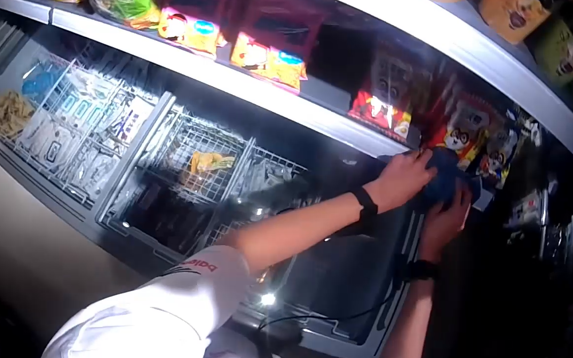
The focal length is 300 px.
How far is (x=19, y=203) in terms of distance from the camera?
120.8cm

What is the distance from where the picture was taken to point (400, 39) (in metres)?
0.540

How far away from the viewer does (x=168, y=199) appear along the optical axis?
40.99 inches

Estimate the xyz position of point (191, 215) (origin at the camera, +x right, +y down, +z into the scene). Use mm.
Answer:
(-325, 133, 1017)

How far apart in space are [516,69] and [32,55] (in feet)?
5.650

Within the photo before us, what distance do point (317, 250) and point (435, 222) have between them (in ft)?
2.339

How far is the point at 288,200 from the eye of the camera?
1.084m

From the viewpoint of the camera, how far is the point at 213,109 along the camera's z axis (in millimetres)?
1067

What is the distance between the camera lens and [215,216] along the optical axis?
0.961 meters

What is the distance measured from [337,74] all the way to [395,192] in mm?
248

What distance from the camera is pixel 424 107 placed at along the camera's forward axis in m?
0.575

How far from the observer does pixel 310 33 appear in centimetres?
49.9

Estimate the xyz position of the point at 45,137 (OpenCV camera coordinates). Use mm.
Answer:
(-970, -138, 940)

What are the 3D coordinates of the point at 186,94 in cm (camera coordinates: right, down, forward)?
(-36.3, -30.6, 103.7)

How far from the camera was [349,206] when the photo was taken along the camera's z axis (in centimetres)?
47.0
